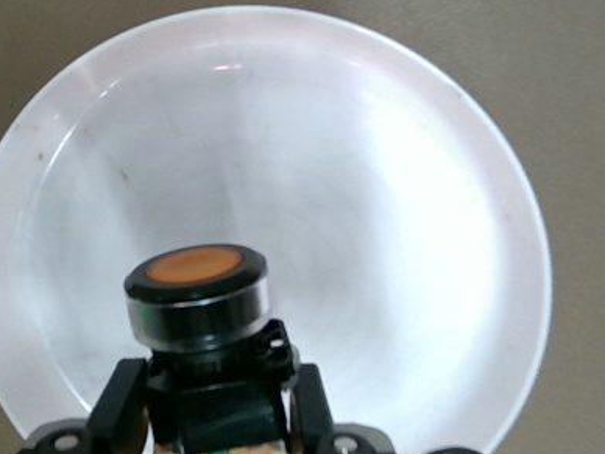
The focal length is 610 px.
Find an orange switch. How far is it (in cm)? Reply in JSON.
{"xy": [200, 319], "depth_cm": 13.4}
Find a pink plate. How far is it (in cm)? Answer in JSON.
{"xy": [384, 194], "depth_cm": 19.3}
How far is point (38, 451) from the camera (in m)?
0.115
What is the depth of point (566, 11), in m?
0.181
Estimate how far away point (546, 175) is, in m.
0.193
